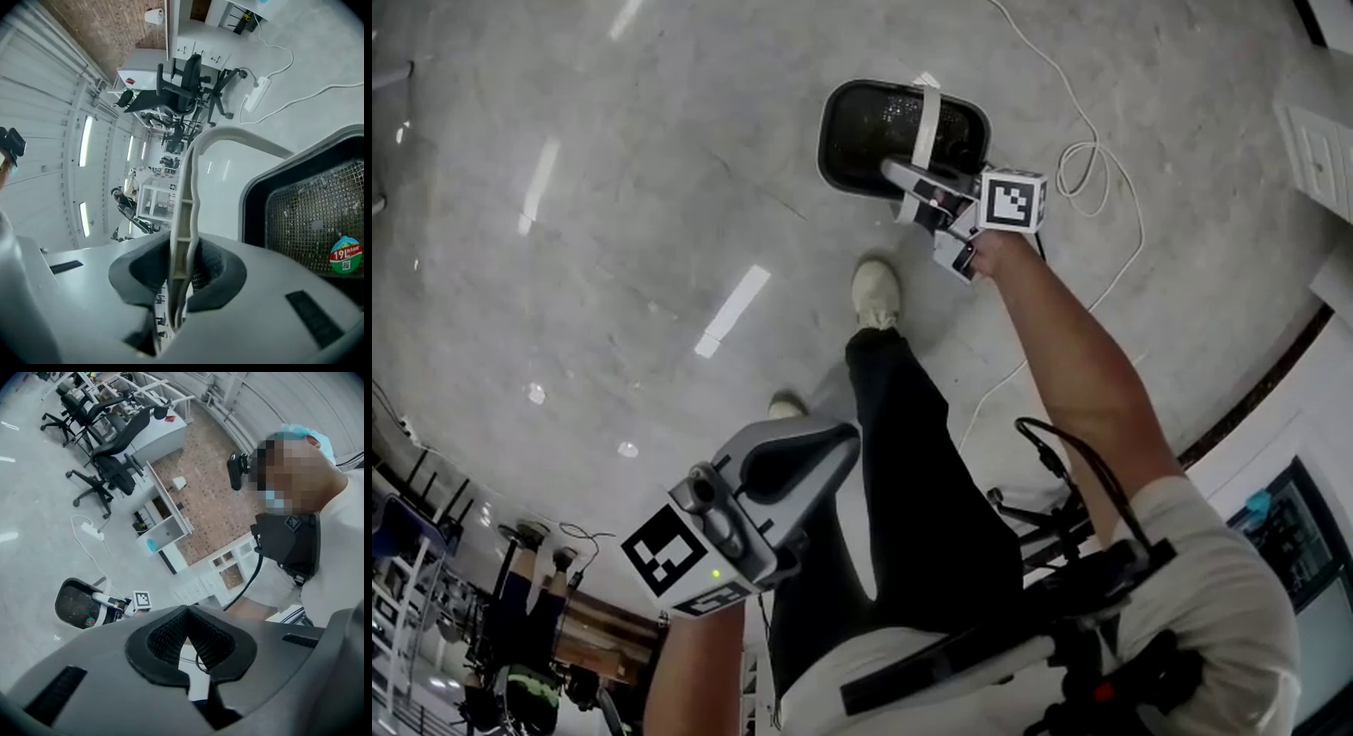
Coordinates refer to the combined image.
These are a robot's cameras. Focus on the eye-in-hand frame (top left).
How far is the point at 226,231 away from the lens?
60.1 cm

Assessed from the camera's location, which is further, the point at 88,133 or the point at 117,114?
the point at 117,114

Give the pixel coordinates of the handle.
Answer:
[185,205]

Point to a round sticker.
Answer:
(346, 254)

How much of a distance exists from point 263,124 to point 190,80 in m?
0.599

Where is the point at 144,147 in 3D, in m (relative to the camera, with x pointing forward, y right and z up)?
(4.316, -1.595, 1.472)

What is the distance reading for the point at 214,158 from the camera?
39.93 inches

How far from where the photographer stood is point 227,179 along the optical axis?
2.324 feet

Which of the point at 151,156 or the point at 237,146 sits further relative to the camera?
the point at 151,156

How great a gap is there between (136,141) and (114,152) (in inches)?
40.06

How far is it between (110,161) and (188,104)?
379.3 centimetres

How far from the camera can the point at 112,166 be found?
12.432 feet

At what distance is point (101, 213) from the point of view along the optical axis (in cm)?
377.3

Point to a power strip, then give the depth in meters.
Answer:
(256, 93), 0.411 meters

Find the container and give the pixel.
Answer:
(323, 205)

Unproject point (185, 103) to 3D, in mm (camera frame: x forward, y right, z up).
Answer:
(788, 34, 668)

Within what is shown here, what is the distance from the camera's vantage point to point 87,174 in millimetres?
2660

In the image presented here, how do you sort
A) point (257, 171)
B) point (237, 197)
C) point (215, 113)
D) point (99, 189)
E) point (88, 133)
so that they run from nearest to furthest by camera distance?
point (257, 171), point (237, 197), point (215, 113), point (88, 133), point (99, 189)

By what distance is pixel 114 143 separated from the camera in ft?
11.649

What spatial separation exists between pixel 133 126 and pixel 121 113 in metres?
0.963

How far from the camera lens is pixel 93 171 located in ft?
9.699
